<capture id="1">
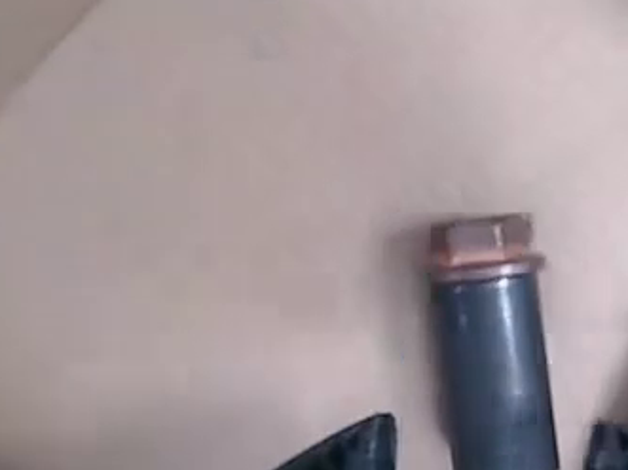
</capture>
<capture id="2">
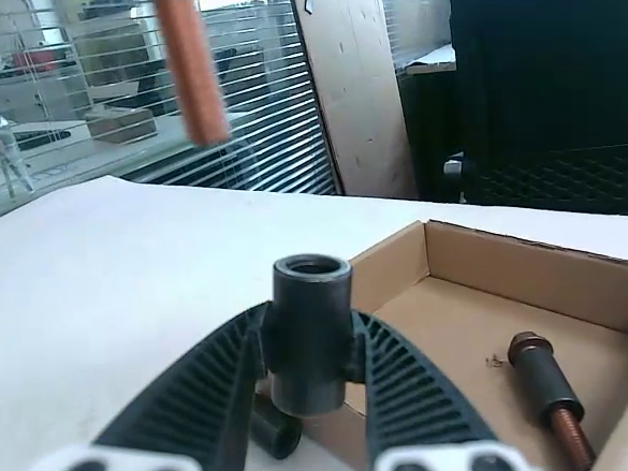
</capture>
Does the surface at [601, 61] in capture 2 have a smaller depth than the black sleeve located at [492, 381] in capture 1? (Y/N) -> N
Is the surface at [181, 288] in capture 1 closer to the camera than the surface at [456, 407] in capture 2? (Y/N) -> N
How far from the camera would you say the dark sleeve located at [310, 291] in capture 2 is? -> approx. 10.7 cm
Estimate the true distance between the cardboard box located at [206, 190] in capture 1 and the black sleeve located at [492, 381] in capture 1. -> approx. 5.9 cm
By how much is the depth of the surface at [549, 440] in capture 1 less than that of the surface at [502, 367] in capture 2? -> 10.4 cm
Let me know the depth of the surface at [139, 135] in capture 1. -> approx. 15.2 cm
